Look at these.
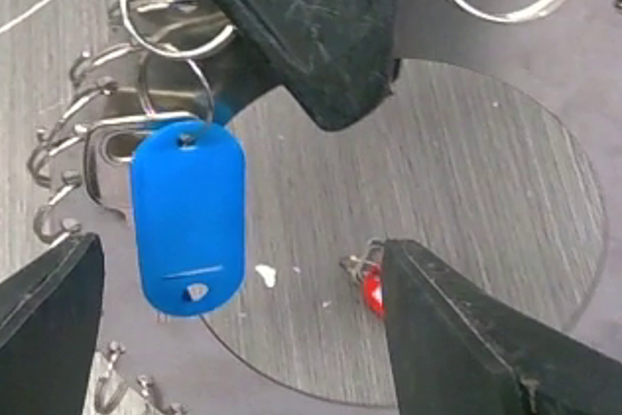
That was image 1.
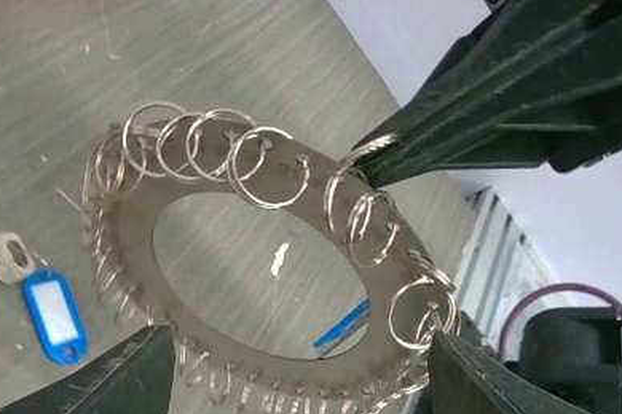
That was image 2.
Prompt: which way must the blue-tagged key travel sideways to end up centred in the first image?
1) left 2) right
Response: 2

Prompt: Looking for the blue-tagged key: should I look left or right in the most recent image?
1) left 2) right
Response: 1

